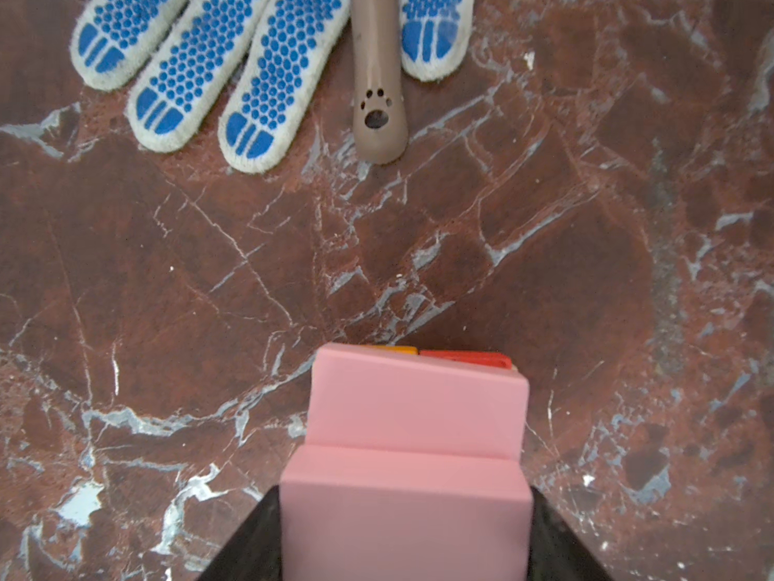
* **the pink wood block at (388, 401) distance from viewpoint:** 4 inches
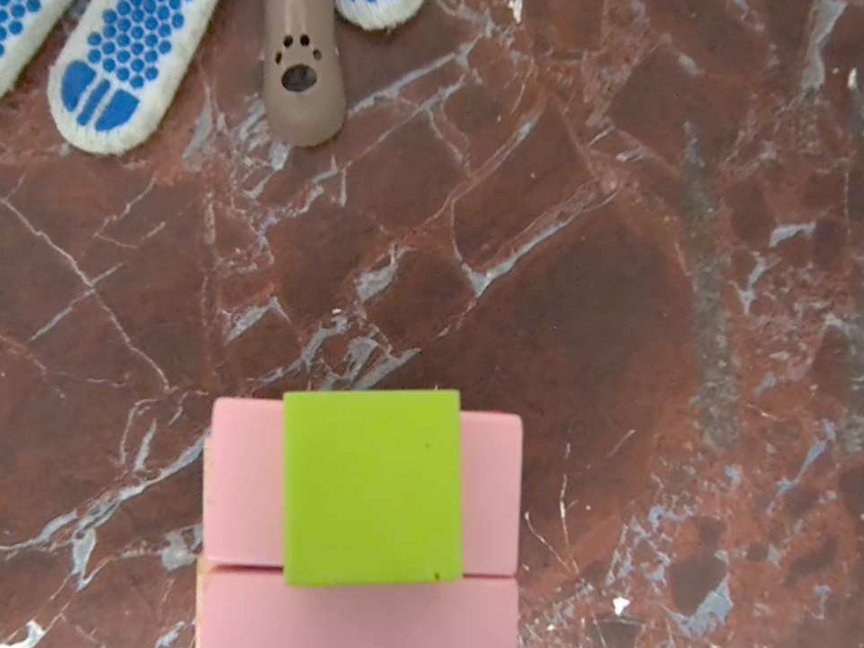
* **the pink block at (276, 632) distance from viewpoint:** 4 inches
